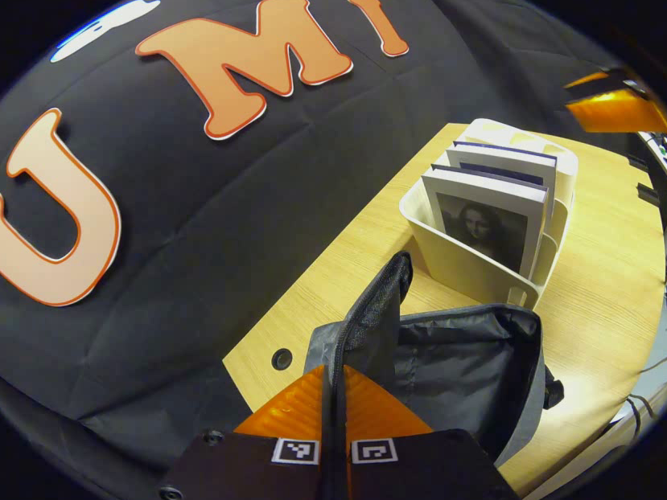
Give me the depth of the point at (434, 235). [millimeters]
Approximately 356 millimeters

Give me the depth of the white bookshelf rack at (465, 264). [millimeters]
Approximately 347 millimeters

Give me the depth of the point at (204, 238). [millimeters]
Approximately 414 millimeters

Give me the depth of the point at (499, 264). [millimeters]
Approximately 278 millimeters

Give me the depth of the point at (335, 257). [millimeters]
Approximately 656 millimeters

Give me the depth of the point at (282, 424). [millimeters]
Approximately 74 millimeters

